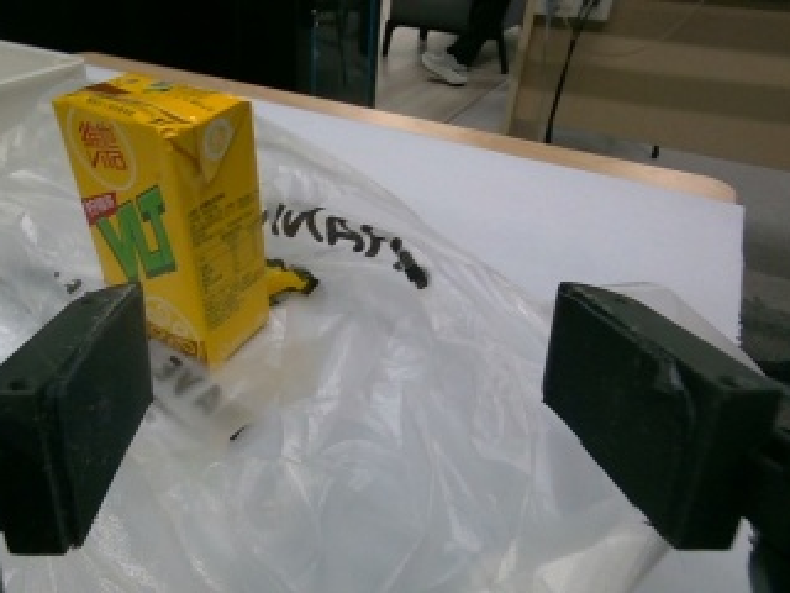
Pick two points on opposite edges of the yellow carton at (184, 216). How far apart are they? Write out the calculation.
Physical span ≈ 11.8 cm
Edges: (141, 75), (228, 356)
Apparent span = √((228 - 141)² + (356 - 75)²) = 294 px
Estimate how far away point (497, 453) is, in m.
0.186
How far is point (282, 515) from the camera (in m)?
0.176
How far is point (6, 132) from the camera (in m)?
0.314
